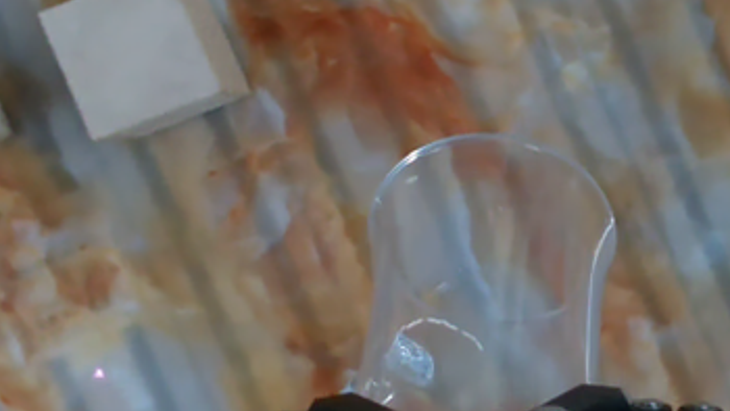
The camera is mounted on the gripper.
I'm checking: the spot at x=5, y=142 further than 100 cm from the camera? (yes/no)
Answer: No.
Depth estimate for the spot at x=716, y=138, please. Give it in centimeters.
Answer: About 46.1 cm.
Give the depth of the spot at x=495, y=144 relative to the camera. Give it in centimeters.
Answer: About 45.4 cm.
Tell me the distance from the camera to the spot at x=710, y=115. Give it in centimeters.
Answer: About 46.0 cm.
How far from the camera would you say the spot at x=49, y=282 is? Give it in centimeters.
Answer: About 49.4 cm.
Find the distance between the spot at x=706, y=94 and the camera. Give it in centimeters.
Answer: About 46.0 cm.
